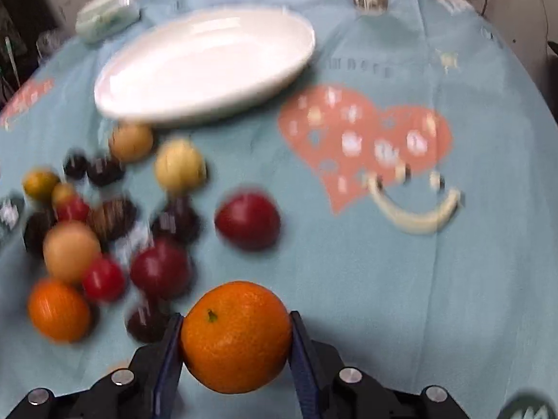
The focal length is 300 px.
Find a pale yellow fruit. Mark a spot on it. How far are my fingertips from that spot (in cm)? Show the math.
Where the fingertips would meet: pixel (240, 327), depth ≈ 12.9 cm
Pale yellow fruit: pixel (178, 168), depth ≈ 20.3 cm
Forward = object depth − fingertip depth = 20.3 − 12.9 = 7.4 cm
Right of the fingertips ≈ -4.3 cm
Down from the fingertips ≈ -9.1 cm
Total distance = √(forward² + right² + down²) = √(7.4² + (-4.3)² + (-9.1)²) = 12.5 cm
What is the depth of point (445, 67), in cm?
22.4
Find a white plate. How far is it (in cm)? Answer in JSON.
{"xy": [205, 66], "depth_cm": 29.5}
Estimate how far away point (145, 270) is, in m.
0.167
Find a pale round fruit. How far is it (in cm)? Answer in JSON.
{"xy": [71, 244], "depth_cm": 18.5}
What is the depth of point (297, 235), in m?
0.190
